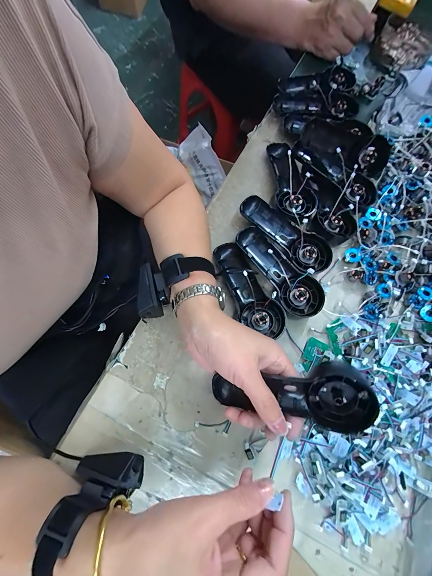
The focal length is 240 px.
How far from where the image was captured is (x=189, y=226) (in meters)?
0.301

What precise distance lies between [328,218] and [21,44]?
1.196 feet

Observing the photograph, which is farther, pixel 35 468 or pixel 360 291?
pixel 360 291

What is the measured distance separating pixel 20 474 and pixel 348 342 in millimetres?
417

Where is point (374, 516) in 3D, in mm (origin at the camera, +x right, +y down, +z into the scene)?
(179, 259, 271)

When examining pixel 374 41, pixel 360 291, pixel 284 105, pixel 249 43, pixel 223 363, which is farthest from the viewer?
pixel 249 43

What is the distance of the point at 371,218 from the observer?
379mm

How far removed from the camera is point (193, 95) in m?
1.008

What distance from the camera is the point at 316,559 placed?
271 millimetres

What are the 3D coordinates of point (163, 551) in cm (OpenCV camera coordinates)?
(-3.7, 18.6, 16.9)

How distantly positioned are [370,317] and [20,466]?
0.460 m

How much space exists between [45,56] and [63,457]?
37.5 cm

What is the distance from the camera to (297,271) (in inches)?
13.10

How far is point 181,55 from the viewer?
2.568 feet

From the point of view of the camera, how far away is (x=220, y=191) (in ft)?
1.289

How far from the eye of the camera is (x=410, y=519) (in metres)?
0.284

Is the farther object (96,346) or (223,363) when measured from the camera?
(96,346)

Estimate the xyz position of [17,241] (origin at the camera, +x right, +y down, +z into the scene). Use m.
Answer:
(-0.151, -0.036, 0.183)

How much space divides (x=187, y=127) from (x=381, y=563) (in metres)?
1.460

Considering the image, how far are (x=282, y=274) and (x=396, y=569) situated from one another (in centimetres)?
36.3

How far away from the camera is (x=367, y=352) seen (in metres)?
0.320

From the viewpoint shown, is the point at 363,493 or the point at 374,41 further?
the point at 374,41

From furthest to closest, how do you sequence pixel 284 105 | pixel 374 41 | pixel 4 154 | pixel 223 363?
pixel 374 41, pixel 284 105, pixel 223 363, pixel 4 154
